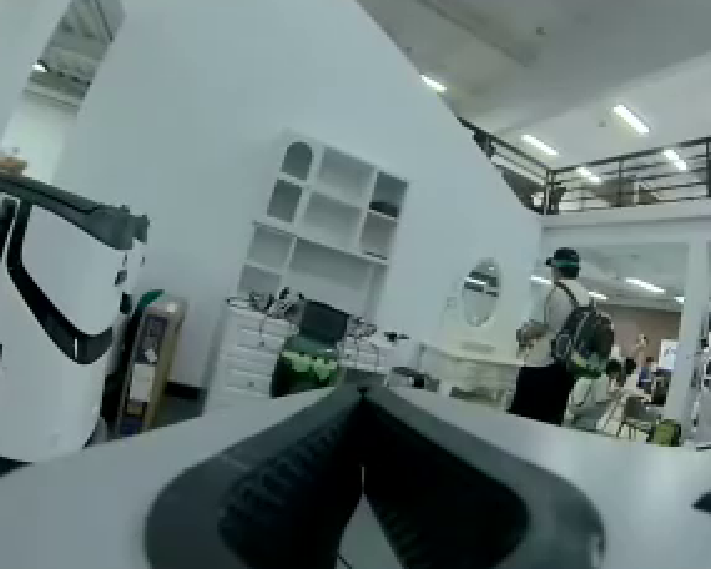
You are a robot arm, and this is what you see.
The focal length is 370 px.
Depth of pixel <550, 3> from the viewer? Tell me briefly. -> Maybe 4.42 metres.
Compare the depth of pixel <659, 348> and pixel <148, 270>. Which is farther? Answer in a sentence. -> Pixel <659, 348> is the farther one.
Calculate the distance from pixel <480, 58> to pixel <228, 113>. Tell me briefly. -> Around 5.88 metres.
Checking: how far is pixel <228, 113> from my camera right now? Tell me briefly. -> About 2.22 metres.
